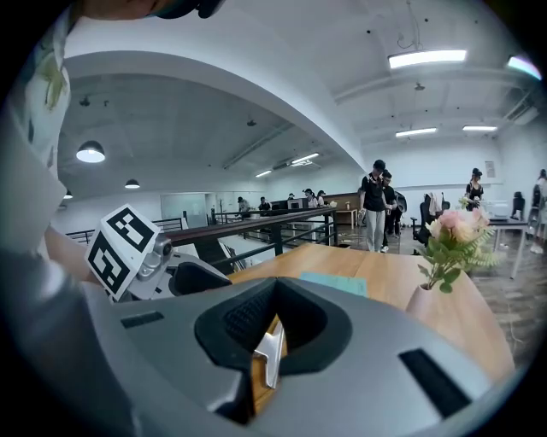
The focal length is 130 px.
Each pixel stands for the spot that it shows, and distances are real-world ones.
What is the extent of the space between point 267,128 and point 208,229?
351.8 cm

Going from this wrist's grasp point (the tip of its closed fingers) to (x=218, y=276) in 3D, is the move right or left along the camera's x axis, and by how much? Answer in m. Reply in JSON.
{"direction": "left", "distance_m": 0.090}

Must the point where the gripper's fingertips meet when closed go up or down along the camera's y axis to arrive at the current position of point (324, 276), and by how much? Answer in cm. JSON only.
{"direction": "down", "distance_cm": 17.8}

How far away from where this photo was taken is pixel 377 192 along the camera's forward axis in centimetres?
185.3

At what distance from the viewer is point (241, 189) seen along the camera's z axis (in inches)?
214.71

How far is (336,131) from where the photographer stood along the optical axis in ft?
6.62

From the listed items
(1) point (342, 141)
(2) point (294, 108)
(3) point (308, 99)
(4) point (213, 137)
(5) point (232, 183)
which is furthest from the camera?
(5) point (232, 183)

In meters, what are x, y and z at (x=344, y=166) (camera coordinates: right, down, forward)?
(2.702, -1.969, 4.532)

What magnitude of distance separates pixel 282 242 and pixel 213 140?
4036 mm

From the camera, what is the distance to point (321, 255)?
737 mm

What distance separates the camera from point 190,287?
0.17 m

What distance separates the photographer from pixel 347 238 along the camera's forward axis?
338.5 centimetres

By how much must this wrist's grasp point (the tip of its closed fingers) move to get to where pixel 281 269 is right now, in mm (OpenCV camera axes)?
(36, 212, 509)

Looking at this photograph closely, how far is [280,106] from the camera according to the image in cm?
111.9

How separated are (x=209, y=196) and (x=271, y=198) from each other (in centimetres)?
266.3

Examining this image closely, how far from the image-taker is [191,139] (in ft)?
10.39

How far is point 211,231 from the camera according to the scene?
665 millimetres

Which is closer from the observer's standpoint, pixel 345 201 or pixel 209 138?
pixel 209 138

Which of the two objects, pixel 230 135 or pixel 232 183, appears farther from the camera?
pixel 232 183

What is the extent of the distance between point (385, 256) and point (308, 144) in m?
4.46

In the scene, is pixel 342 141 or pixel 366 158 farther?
pixel 366 158

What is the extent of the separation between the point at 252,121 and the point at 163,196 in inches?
178.34

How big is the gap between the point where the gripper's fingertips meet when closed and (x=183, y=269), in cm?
14.3

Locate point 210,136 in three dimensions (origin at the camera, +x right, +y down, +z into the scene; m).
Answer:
(-1.911, -2.353, 3.203)

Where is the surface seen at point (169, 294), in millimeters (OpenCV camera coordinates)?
(-121, 90, 109)

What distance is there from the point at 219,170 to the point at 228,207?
1779mm

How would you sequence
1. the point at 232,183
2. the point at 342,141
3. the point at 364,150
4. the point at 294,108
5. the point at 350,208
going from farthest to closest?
the point at 232,183 > the point at 350,208 > the point at 364,150 > the point at 342,141 > the point at 294,108
